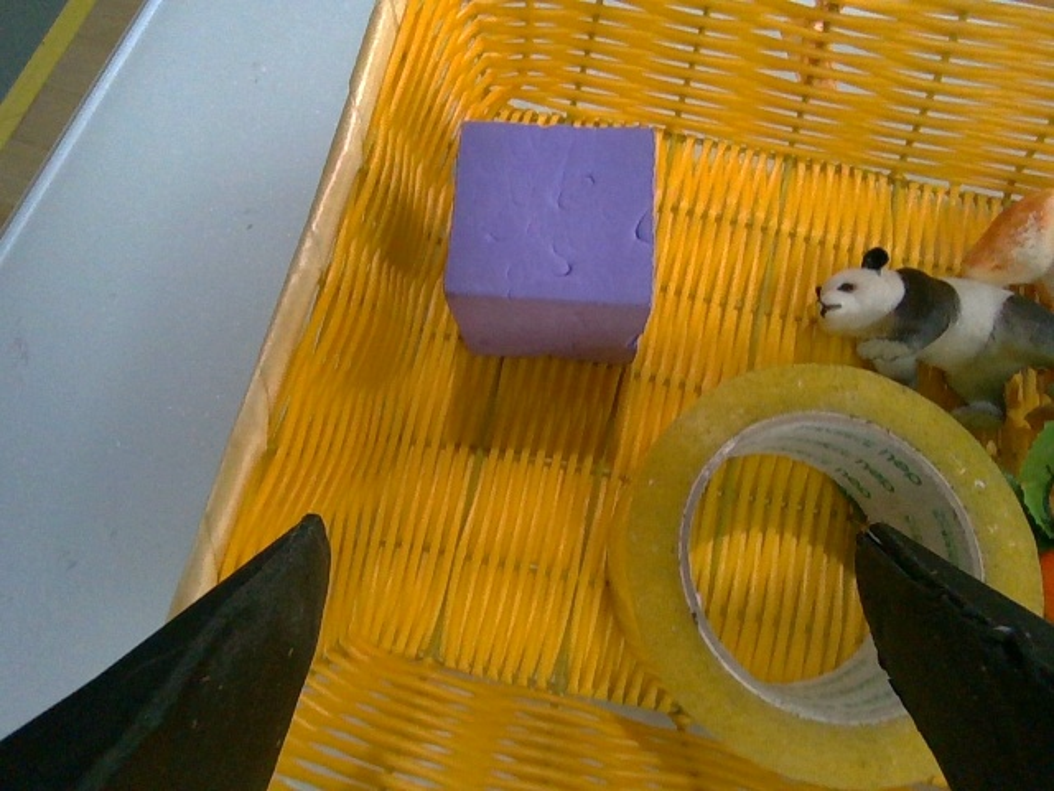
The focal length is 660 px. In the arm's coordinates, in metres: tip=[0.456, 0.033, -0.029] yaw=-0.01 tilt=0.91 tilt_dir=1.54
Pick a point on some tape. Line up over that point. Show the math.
Tape: at (835, 729)
Going straight down, the gripper lands at: (536, 609)
Error right in the picture: about 0.072 m
Error up in the picture: about -0.031 m
Picture right, in the arm's axes = (cos(yaw), sin(yaw)) = (cos(-0.01), sin(-0.01)) = (1.000, -0.010)
Picture up, in the arm's axes = (-sin(yaw), cos(yaw)) = (0.010, 1.000)
Move = error right * picture right + error up * picture up = 0.072 * (1.000, -0.010) + (-0.031) * (0.010, 1.000) = (0.072, -0.032) m
Goal = tip + move = (0.456, 0.033) + (0.072, -0.032) = (0.528, 0.001) m
Length of the move = sqrt(0.072^2 + (-0.032)^2) = 0.079 m
Lined up before moving (within 0.02 m)? 0.079 >= 0.02, so no
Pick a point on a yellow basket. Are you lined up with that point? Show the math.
Yellow basket: at (829, 131)
Going straight down, the gripper lands at: (536, 609)
Error right in the picture: about 0.109 m
Error up in the picture: about 0.175 m
Picture right, in the arm's axes = (cos(yaw), sin(yaw)) = (cos(-0.01), sin(-0.01)) = (1.000, -0.010)
Picture up, in the arm's axes = (-sin(yaw), cos(yaw)) = (0.010, 1.000)
Move = error right * picture right + error up * picture up = 0.109 * (1.000, -0.010) + 0.175 * (0.010, 1.000) = (0.111, 0.174) m
Goal = tip + move = (0.456, 0.033) + (0.111, 0.174) = (0.567, 0.207) m
Length of the move = sqrt(0.111^2 + 0.174^2) = 0.206 m
Lined up (within 0.02 m)? 0.206 >= 0.02, so no
